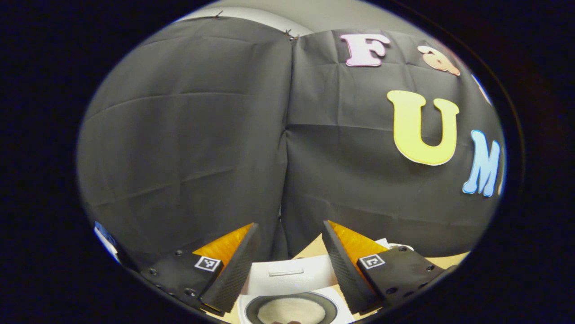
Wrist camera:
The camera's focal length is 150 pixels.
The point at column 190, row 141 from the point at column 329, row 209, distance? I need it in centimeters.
72.9 cm

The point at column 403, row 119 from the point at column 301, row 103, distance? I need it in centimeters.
49.3 cm

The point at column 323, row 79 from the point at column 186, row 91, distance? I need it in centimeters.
62.5 cm

